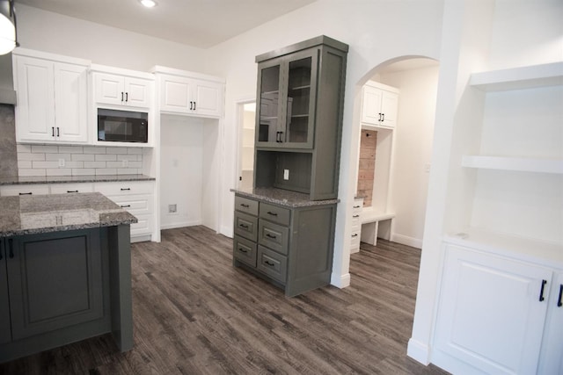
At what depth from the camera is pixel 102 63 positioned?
4605 mm

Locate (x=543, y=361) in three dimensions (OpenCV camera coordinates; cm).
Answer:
(145, 96, 178)

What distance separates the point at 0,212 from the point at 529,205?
3.50m

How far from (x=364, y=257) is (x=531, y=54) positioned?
301 centimetres

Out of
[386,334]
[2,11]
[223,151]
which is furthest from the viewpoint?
[223,151]

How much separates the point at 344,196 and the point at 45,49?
426 cm

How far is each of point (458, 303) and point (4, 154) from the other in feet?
16.6

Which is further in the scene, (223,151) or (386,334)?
(223,151)

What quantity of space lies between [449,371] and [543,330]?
0.68 meters

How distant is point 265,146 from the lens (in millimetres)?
3670

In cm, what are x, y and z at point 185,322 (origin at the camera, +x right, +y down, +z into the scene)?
(-79, 111, 262)

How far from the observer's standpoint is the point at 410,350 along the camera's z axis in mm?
2316

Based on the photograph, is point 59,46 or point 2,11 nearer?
point 2,11

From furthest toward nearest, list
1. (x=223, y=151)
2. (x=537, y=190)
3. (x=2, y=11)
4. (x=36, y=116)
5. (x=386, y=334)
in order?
(x=223, y=151), (x=36, y=116), (x=386, y=334), (x=537, y=190), (x=2, y=11)

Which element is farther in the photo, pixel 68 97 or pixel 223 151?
pixel 223 151

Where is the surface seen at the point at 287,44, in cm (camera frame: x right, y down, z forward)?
(7, -174, 391)

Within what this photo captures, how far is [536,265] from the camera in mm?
1785

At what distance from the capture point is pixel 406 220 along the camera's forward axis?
513 centimetres

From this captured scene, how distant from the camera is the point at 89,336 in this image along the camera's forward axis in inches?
92.8

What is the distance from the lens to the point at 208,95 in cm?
489

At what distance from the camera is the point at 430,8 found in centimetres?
259

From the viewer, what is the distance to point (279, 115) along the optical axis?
3434mm

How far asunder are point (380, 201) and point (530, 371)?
3584 mm
